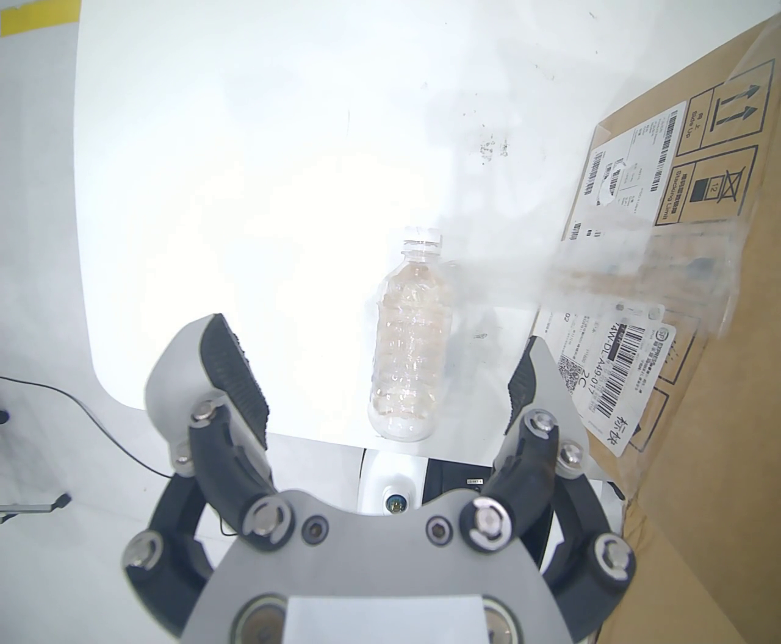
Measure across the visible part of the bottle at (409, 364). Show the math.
True size ≈ 19.0 cm
Opposite edges: (402, 440), (422, 228)
Apparent size = √((422 − 402)² + (440 − 228)²) = 213 px
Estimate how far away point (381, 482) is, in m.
0.669
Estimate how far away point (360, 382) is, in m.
0.307
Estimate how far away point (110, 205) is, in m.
0.278
